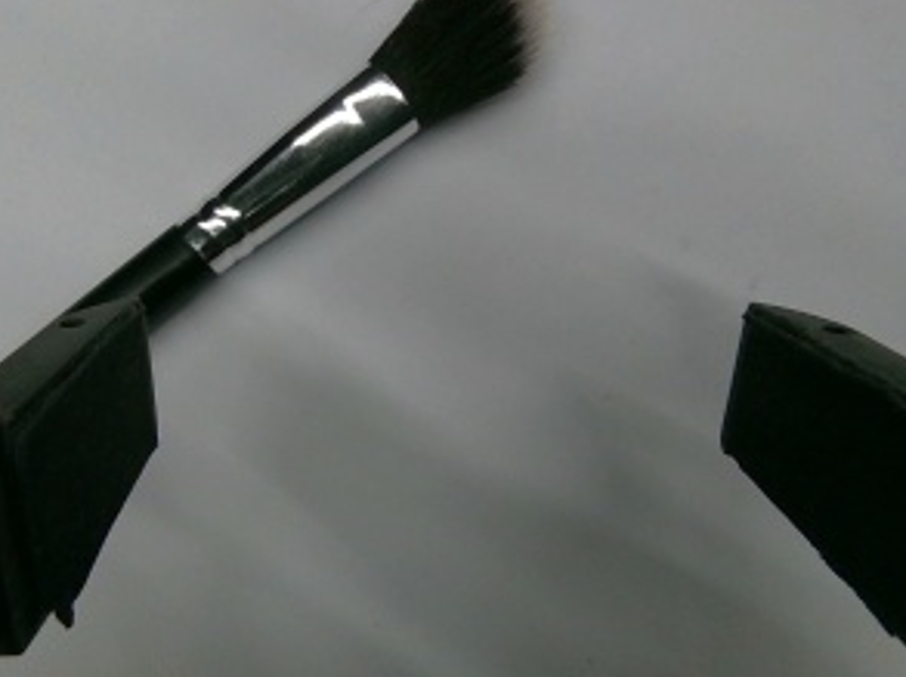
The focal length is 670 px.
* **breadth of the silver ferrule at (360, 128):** 0.013 m
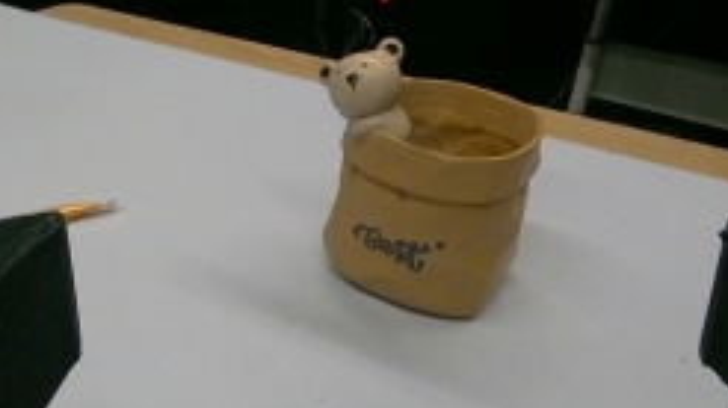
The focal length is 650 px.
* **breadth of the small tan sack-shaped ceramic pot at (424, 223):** 0.073 m
